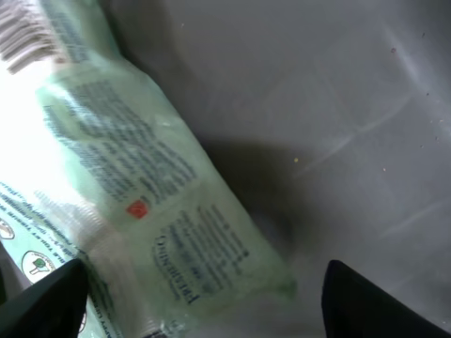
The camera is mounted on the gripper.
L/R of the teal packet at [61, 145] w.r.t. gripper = left
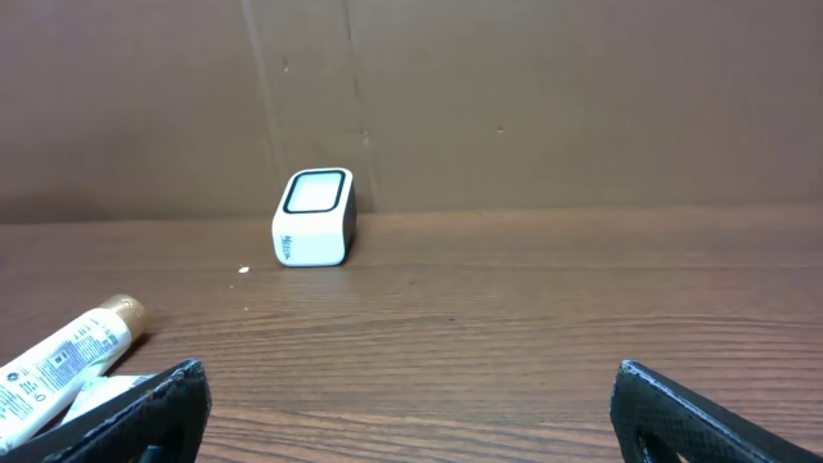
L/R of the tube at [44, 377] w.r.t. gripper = left
